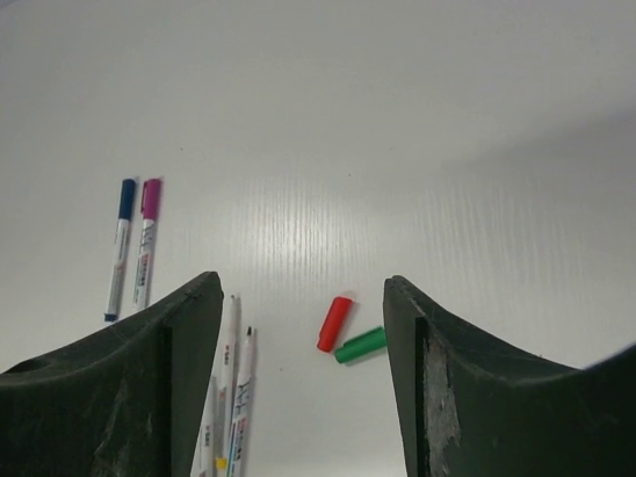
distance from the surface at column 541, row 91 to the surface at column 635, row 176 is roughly 8.1 cm
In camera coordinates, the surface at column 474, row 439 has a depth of 6.2 cm.
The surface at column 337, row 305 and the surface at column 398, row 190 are 9.4 cm apart.
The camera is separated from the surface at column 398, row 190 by 33.3 cm.
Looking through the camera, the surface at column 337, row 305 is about 32.6 cm away.
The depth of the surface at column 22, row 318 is 49.9 cm.
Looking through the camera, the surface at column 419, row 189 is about 32.6 cm away.
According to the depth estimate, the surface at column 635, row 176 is 26.8 cm from the camera.
